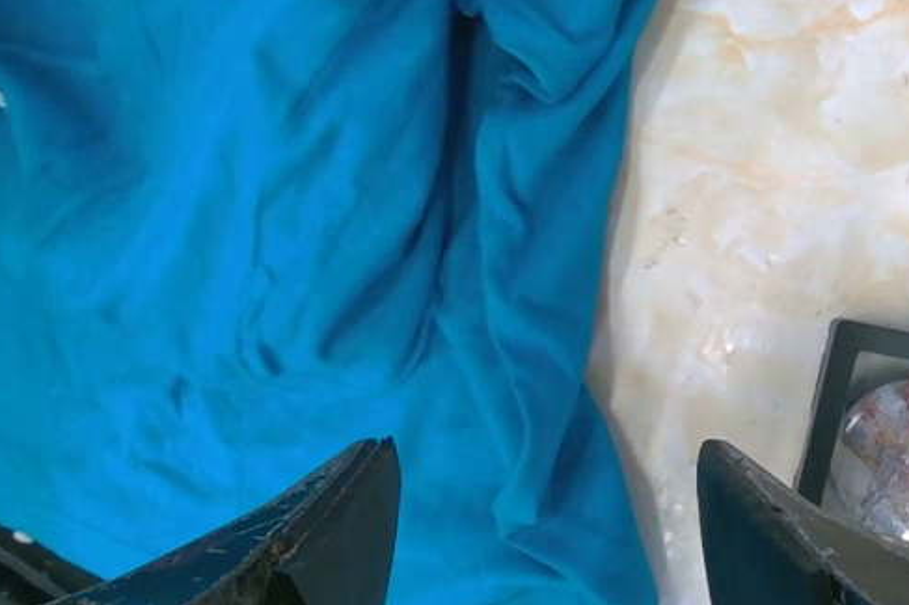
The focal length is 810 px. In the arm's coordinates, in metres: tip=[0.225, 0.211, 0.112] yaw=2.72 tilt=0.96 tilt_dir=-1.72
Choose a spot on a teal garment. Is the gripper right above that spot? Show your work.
Teal garment: at (224, 263)
Where the gripper would land: (667, 425)
Gap right in the image ≈ -0.126 m
Gap up in the image ≈ 0.050 m
Image right, in the arm's axes = (cos(yaw), sin(yaw)) = (cos(2.72), sin(2.72)) = (-0.912, 0.409)
Image up, in the arm's axes = (-sin(yaw), cos(yaw)) = (-0.409, -0.912)
Move = gap right × image right + gap up × image up = -0.126 × (-0.912, 0.409) + 0.050 × (-0.409, -0.912) = (0.094, -0.097) m
New position = tip + move = (0.225, 0.211) + (0.094, -0.097) = (0.319, 0.114) m
Length of the move = √(0.094² + (-0.097)²) = 0.135 m
Lined up (within 0.02 m)? 0.135 ≥ 0.02, so no
